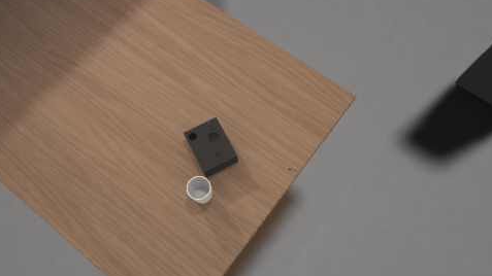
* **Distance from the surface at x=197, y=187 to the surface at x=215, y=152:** 103 millimetres
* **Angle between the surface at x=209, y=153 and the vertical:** 89 deg
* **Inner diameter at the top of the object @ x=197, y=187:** 54 millimetres
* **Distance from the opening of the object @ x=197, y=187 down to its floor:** 70 millimetres
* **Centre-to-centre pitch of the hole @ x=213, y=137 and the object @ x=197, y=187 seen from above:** 141 millimetres
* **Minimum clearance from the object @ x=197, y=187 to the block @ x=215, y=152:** 16 millimetres
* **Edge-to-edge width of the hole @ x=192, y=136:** 21 millimetres
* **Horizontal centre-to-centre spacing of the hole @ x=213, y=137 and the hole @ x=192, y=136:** 54 millimetres
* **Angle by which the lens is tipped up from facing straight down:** 21 deg
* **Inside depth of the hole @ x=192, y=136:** 23 millimetres
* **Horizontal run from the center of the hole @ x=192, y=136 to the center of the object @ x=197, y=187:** 144 millimetres
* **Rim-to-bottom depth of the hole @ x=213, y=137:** 9 millimetres
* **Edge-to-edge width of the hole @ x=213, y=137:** 28 millimetres
